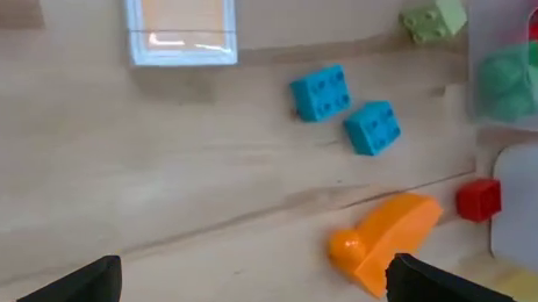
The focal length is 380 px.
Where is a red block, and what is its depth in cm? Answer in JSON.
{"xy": [479, 194], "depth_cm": 34.5}
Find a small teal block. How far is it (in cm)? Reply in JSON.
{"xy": [322, 95], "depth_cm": 26.4}
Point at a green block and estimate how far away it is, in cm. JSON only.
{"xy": [436, 20], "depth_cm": 28.1}
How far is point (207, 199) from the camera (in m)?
0.269
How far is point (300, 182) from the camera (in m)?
0.295
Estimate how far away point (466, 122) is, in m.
0.351
